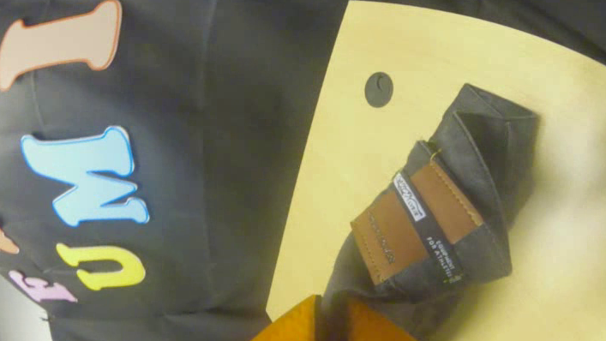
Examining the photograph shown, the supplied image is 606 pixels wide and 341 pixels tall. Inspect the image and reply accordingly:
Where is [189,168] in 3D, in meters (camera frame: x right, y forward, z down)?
(-0.299, 0.708, -0.013)

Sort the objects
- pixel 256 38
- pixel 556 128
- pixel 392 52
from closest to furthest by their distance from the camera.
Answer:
1. pixel 556 128
2. pixel 392 52
3. pixel 256 38

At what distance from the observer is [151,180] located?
26.79 inches

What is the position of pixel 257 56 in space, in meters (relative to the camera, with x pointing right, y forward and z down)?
(-0.105, 0.593, -0.298)

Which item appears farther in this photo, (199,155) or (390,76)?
(199,155)

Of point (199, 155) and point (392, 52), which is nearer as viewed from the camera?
point (392, 52)

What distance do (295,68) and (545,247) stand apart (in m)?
0.636

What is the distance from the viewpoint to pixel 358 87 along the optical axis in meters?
0.452

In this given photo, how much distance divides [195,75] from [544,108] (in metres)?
0.626

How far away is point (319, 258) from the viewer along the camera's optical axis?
2.112 ft

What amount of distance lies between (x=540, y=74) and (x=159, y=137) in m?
0.726

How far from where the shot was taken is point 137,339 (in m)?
0.978

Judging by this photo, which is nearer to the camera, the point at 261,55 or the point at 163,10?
the point at 163,10

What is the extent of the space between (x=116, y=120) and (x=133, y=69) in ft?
0.463

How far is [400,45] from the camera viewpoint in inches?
13.95

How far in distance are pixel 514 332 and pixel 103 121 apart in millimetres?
857

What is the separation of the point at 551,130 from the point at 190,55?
633 millimetres

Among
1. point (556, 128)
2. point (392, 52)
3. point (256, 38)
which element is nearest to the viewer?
point (556, 128)

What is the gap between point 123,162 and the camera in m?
0.615

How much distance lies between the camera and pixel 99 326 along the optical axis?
86.5 centimetres

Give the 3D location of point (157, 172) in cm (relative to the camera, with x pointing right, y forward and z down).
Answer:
(-38.4, 67.6, -0.4)

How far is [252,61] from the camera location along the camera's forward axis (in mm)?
597

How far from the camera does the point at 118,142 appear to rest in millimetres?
582
